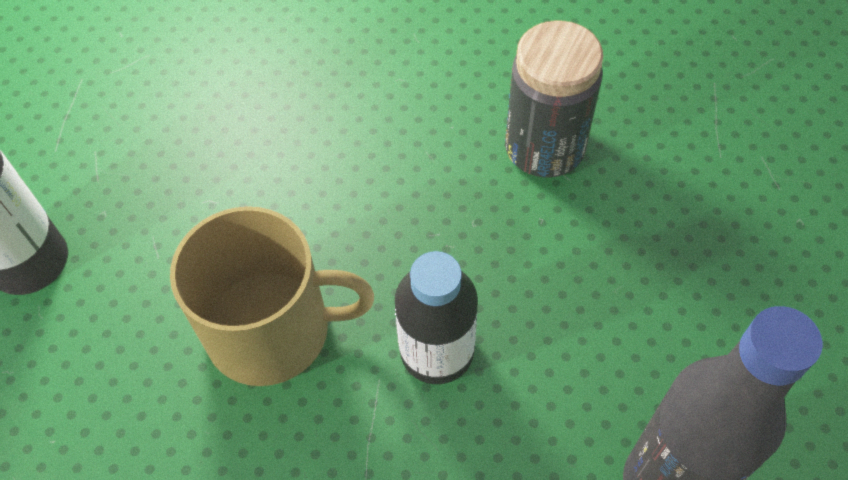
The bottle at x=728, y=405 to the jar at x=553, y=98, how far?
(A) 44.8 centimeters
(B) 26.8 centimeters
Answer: B
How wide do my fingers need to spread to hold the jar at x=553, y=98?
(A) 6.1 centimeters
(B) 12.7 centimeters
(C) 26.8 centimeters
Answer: A
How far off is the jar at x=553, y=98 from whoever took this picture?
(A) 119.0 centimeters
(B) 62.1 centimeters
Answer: B
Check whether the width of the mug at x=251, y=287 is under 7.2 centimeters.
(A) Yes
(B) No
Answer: B
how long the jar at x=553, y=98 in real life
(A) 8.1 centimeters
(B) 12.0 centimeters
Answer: B
